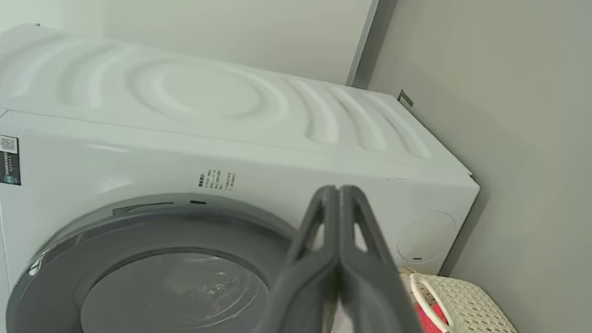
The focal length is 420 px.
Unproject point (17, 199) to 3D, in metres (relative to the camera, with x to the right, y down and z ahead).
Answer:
(-0.354, 0.043, 0.545)

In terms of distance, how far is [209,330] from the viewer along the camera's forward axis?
674mm

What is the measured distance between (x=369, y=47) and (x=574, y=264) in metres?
0.79

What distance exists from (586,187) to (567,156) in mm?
54

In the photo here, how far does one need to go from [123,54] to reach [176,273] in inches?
17.08

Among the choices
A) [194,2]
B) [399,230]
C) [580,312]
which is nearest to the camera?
[580,312]

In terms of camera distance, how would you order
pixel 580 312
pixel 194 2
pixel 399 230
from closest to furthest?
pixel 580 312 < pixel 399 230 < pixel 194 2

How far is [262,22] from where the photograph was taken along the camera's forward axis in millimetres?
1003

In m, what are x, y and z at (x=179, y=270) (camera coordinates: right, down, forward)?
(-0.168, 0.150, 0.601)

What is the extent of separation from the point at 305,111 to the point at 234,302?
34.3 centimetres

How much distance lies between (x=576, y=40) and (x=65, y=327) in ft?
2.67

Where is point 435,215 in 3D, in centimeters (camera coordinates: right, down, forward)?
(22.1, 7.9, 64.8)

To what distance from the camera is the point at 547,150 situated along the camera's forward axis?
56.6 centimetres

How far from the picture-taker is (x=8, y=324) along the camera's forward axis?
568mm

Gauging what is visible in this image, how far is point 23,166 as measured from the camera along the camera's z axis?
529 mm

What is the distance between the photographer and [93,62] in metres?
0.73

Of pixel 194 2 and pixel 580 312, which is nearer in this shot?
pixel 580 312

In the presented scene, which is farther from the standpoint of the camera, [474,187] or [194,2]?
[194,2]

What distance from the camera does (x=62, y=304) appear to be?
0.57m

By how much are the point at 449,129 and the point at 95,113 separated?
0.61m

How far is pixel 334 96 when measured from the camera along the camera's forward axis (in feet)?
2.75

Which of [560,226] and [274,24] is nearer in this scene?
[560,226]

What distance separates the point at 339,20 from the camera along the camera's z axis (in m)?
1.04
